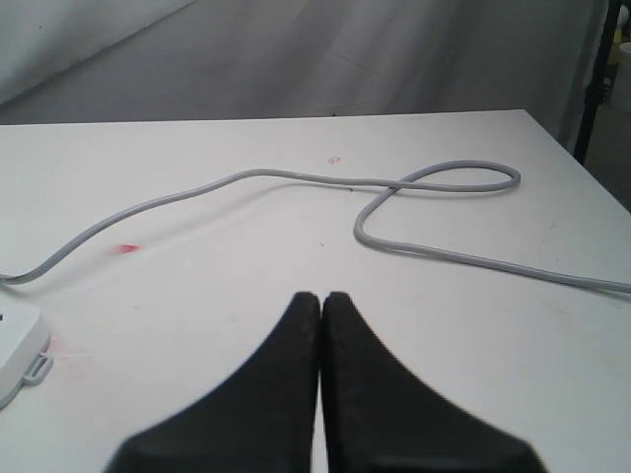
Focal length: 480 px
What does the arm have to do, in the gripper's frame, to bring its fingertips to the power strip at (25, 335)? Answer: 0.175 meters to the left, 0.098 meters down, 0.156 meters forward.
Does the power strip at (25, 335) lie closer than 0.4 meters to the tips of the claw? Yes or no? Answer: Yes.
